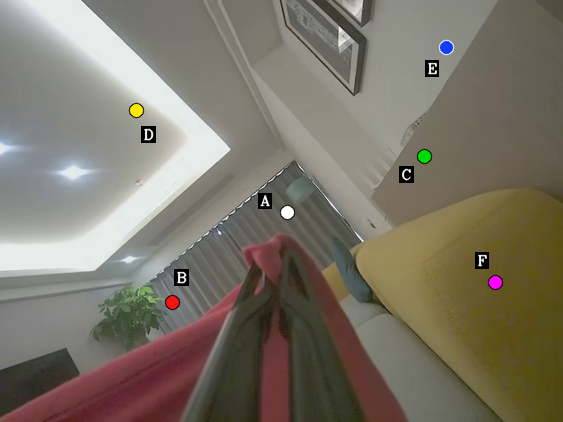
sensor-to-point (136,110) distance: 2.2 meters
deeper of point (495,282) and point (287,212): Point (287,212)
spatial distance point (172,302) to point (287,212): 2.1 meters
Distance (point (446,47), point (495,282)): 0.7 meters
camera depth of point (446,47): 0.9 meters
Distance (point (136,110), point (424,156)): 2.0 meters
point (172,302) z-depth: 4.0 meters
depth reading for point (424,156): 0.9 meters
